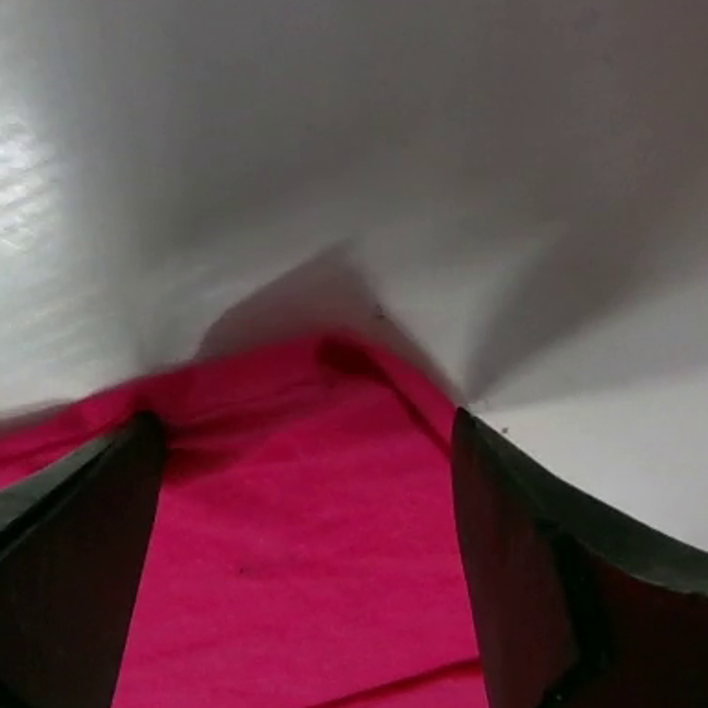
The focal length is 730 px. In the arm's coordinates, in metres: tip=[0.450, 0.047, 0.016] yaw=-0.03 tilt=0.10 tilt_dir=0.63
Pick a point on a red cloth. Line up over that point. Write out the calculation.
Red cloth: at (303, 653)
Where the gripper would land: (302, 426)
Gap right in the picture ≈ -0.004 m
Gap up in the picture ≈ -0.133 m
Picture right, in the arm's axes = (cos(yaw), sin(yaw)) = (cos(-0.03), sin(-0.03)) = (1.000, -0.030)
Picture up, in the arm's axes = (-sin(yaw), cos(yaw)) = (0.030, 1.000)
Move = gap right · picture right + gap up · picture up = -0.004 · (1.000, -0.030) + (-0.133) · (0.030, 1.000) = (-0.008, -0.133) m
New position = tip + move = (0.450, 0.047) + (-0.008, -0.133) = (0.442, -0.086) m
Distance to move = √((-0.008)² + (-0.133)²) = 0.133 m
Lined up before moving (within 0.02 m)? 0.133 ≥ 0.02, so no
